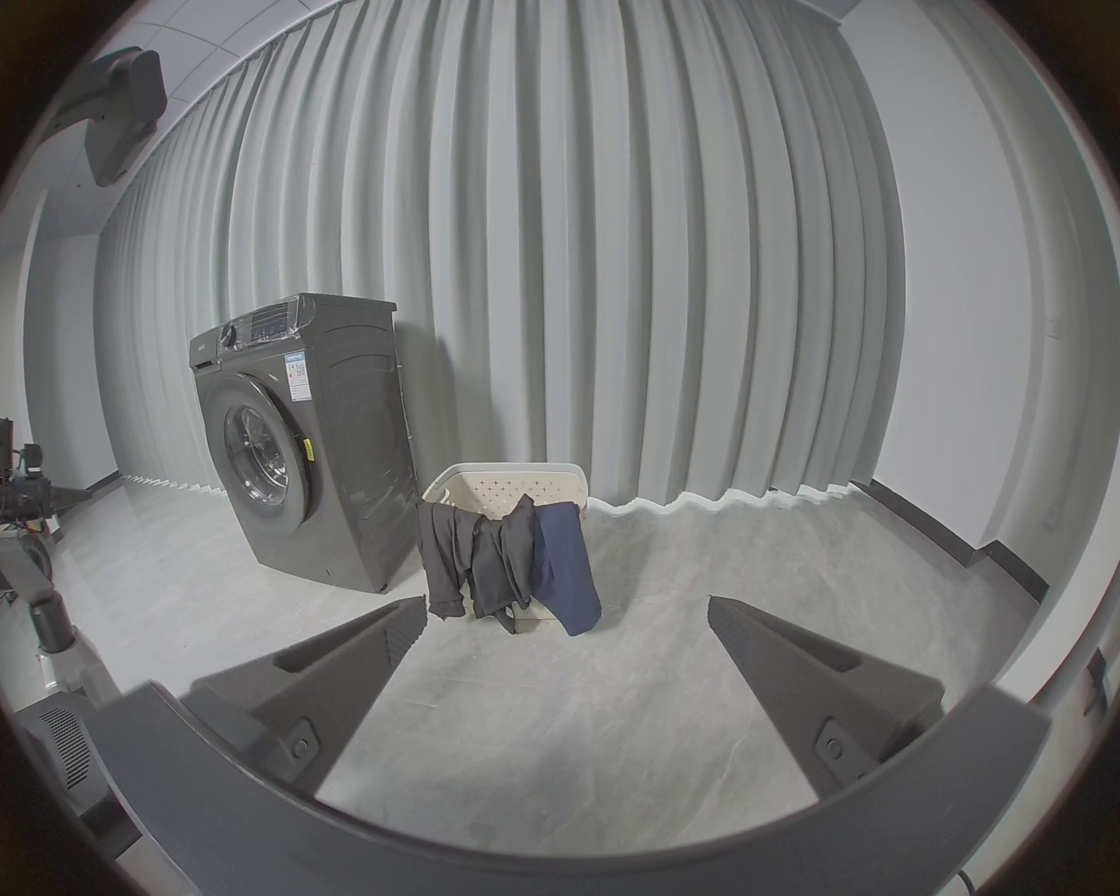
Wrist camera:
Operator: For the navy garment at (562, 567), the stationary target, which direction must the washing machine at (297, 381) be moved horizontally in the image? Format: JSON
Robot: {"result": "right"}
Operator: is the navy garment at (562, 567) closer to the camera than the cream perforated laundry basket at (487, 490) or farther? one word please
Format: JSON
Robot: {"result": "closer"}
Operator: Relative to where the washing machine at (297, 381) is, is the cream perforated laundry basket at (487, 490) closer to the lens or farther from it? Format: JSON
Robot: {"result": "farther"}
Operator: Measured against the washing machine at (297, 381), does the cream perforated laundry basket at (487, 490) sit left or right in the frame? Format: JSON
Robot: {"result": "right"}
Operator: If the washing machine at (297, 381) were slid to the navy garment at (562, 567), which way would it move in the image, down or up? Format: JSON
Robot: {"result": "down"}
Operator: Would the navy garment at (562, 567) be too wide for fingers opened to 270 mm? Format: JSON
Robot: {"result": false}
